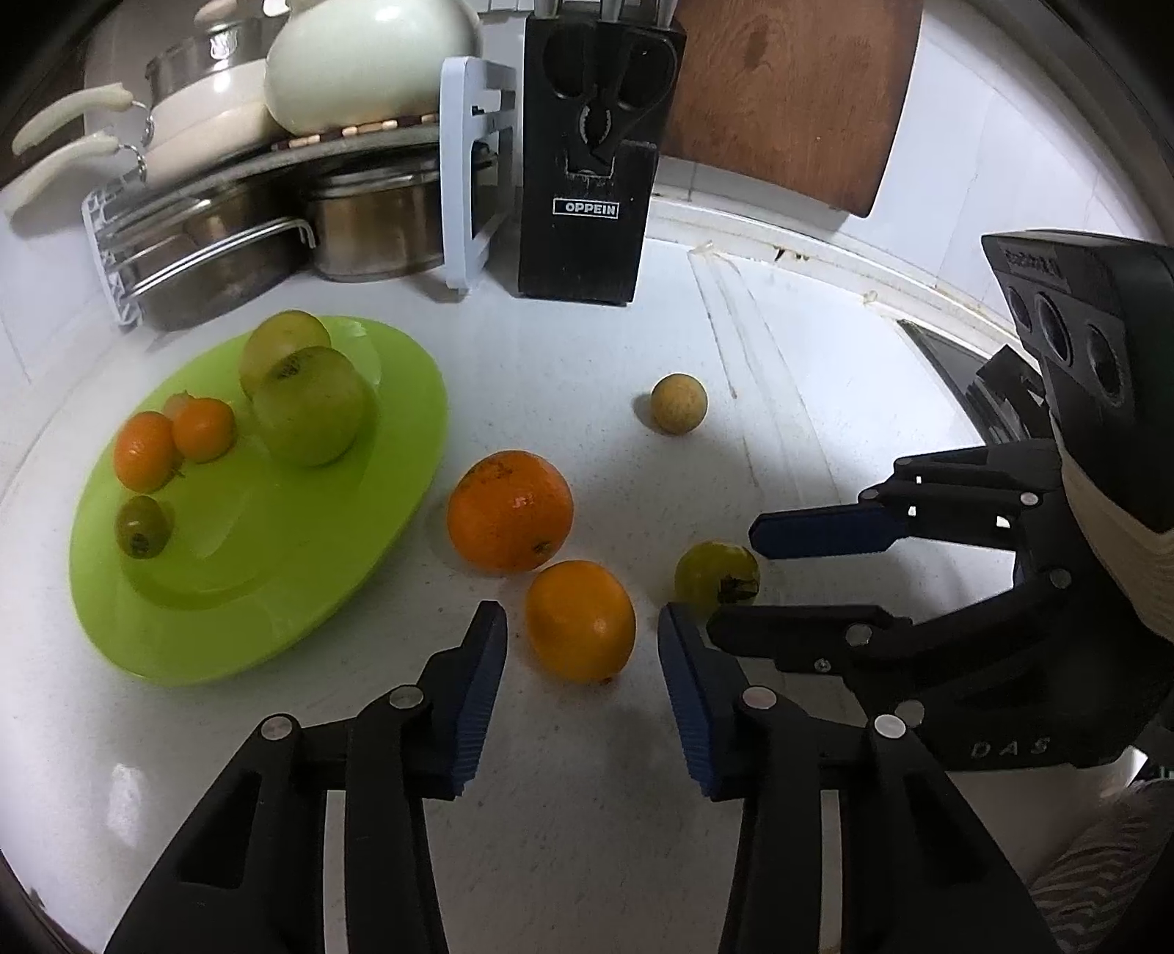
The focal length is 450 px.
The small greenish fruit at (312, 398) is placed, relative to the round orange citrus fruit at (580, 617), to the left in this shot.
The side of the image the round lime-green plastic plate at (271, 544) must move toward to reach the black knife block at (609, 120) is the right.
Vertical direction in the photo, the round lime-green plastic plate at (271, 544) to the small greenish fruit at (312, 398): up.
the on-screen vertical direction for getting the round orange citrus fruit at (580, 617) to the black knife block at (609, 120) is up
